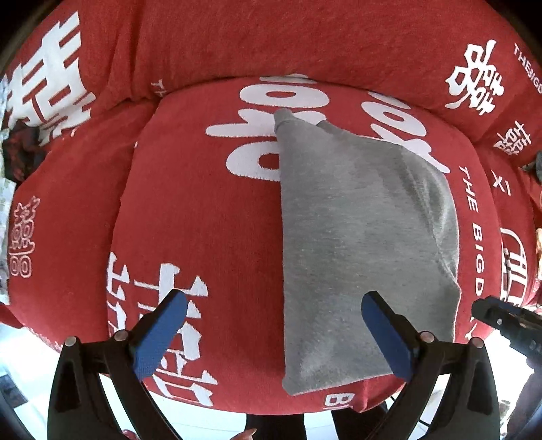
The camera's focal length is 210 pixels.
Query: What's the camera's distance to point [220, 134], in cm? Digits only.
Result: 25.9
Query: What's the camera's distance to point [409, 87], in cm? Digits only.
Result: 24.3
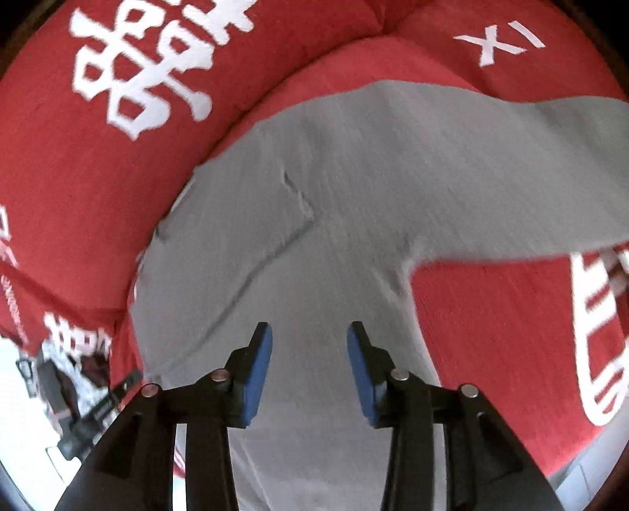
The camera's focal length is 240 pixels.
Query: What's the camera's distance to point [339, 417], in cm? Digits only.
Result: 15.9
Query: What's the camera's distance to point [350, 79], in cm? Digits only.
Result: 17.8
